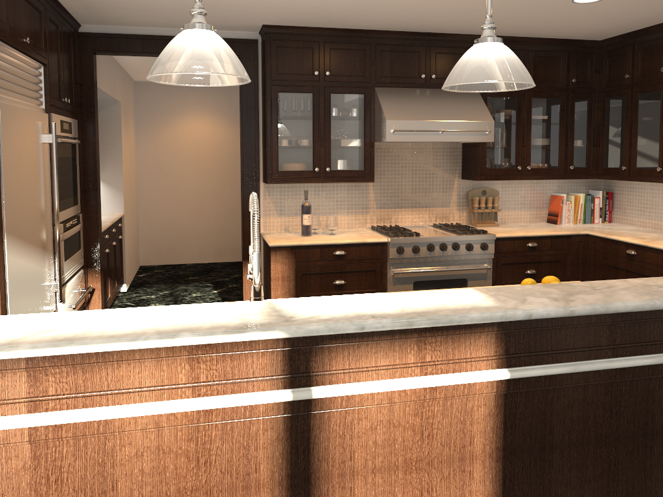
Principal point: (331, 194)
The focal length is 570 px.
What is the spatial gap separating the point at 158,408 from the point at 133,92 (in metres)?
6.78

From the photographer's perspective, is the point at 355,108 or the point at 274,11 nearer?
the point at 274,11

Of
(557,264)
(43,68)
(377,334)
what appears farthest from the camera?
(557,264)

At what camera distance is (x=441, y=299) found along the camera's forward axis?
1.90 m

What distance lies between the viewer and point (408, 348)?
171 cm

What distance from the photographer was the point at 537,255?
4844 millimetres

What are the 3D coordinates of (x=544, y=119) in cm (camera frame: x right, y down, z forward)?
(191, -67, 511)

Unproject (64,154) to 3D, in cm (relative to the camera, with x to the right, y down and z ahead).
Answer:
(-182, -27, 389)

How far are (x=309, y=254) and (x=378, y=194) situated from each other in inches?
41.1

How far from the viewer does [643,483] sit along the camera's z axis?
1.94 m

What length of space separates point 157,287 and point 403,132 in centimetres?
382

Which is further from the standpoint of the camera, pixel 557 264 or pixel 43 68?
pixel 557 264

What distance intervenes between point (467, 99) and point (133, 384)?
3.92 meters

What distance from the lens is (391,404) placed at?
171 centimetres

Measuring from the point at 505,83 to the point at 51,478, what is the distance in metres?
1.90

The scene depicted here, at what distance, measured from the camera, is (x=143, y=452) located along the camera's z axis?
156 cm

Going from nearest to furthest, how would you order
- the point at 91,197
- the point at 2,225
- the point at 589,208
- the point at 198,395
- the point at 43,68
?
1. the point at 198,395
2. the point at 2,225
3. the point at 43,68
4. the point at 91,197
5. the point at 589,208

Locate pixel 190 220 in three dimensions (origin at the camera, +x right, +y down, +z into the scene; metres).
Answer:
(-2.03, 0.38, 8.22)

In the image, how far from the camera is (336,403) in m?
1.67

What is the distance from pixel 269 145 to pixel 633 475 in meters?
3.33

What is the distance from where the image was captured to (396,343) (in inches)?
67.1

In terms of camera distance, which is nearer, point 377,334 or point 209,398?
point 209,398

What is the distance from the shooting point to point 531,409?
1.83 meters
